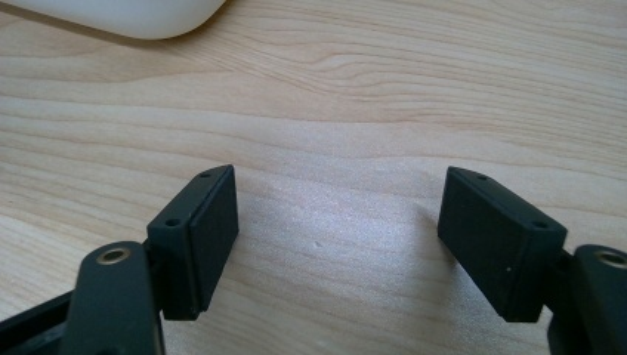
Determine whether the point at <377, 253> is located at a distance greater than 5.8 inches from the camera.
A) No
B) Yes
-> A) No
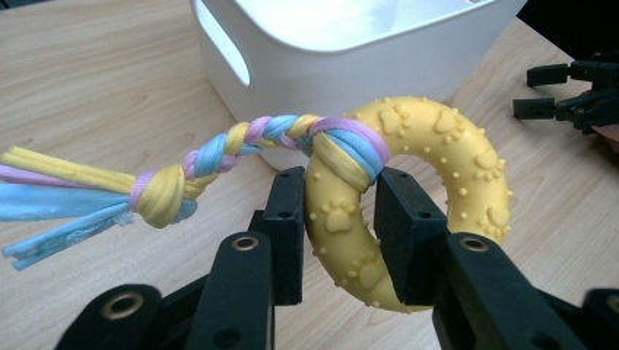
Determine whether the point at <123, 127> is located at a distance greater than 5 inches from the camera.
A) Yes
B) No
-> A) Yes
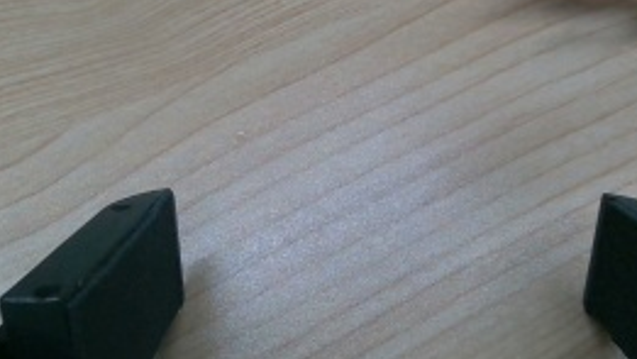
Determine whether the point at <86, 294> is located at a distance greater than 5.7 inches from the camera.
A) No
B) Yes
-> A) No
